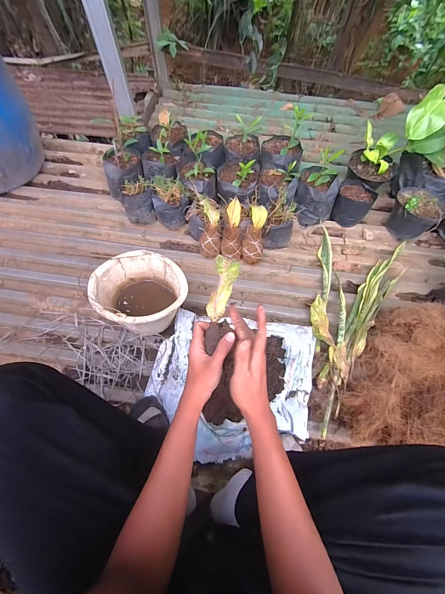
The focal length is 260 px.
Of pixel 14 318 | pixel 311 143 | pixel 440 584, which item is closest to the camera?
pixel 440 584

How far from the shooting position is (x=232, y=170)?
97.3 centimetres

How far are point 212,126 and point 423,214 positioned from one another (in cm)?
101.3

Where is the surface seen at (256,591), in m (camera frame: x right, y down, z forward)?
(0.050, 0.432, 0.382)

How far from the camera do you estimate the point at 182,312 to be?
30.64 inches

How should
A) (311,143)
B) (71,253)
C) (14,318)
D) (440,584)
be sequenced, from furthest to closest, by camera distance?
1. (311,143)
2. (71,253)
3. (14,318)
4. (440,584)

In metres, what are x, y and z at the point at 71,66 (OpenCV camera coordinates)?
(-0.857, -1.308, 1.474)

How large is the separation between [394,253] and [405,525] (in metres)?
0.83

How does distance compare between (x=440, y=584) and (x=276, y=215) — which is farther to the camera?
(x=276, y=215)

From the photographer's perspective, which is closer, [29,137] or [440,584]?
[440,584]

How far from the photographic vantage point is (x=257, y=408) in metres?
0.38

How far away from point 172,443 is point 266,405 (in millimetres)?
154

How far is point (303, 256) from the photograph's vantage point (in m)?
0.95

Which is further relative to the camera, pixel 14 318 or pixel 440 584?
pixel 14 318

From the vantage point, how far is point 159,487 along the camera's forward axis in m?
0.37

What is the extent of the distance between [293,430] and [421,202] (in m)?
0.90

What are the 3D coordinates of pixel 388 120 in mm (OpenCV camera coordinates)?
(837, -891, 1313)

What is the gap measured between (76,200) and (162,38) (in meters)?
0.90

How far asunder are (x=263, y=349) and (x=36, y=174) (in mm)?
1284

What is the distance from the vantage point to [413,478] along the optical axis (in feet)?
1.09

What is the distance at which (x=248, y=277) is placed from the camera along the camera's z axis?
36.65 inches

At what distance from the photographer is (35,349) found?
79.6cm

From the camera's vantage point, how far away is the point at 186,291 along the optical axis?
0.70 metres
